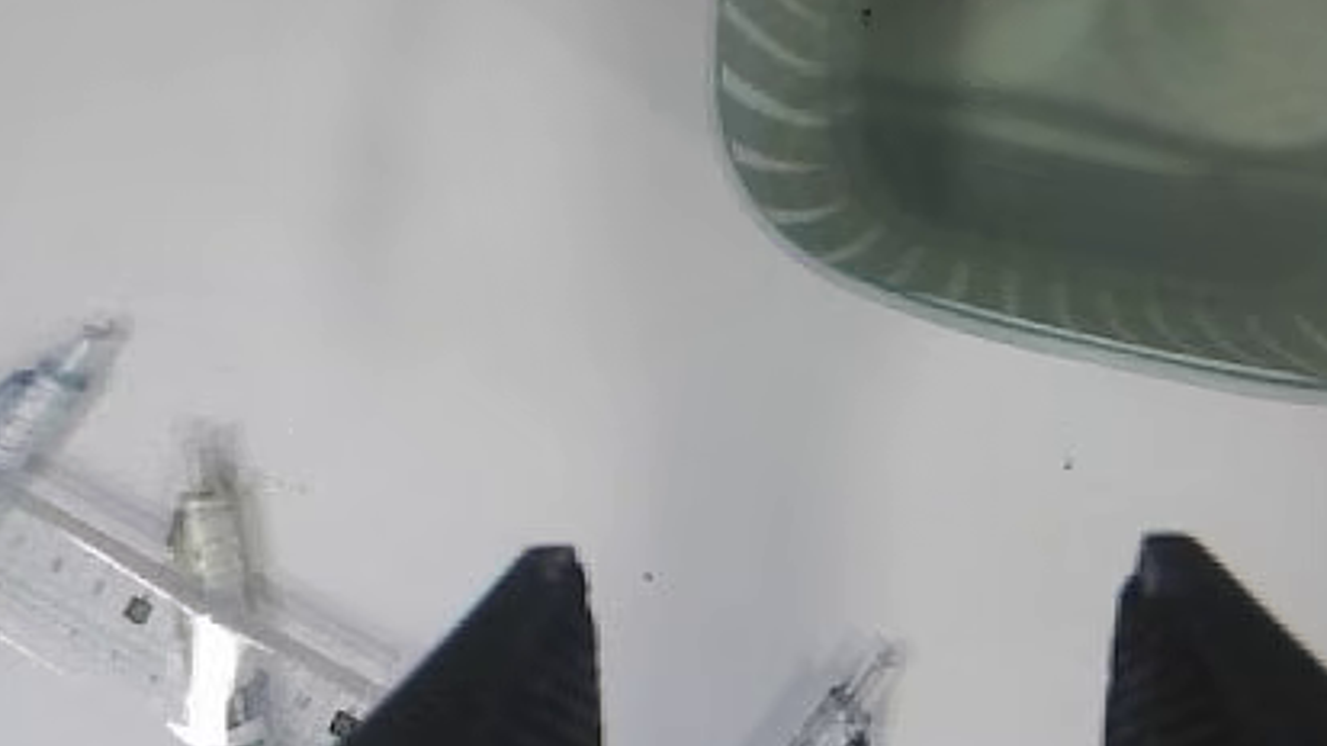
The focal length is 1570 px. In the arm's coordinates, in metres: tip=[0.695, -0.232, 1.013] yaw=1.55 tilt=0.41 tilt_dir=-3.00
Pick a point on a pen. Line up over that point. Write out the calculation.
Pen: pixel (30, 413)
Spot straight below the gripper: (896, 343)
Gap right in the image ≈ -0.187 m
Gap up in the image ≈ -0.013 m
Image right, in the arm's axes = (cos(yaw), sin(yaw)) = (cos(1.55), sin(1.55)) = (0.021, 1.000)
Image up, in the arm's axes = (-sin(yaw), cos(yaw)) = (-1.000, 0.021)
Move = gap right × image right + gap up × image up = -0.187 × (0.021, 1.000) + (-0.013) × (-1.000, 0.021) = (0.009, -0.187) m
Goal = tip + move = (0.695, -0.232) + (0.009, -0.187) = (0.704, -0.419) m
Length of the move = √(0.009² + (-0.187)²) = 0.187 m
Lined up before moving (within 0.02 m)? 0.187 ≥ 0.02, so no
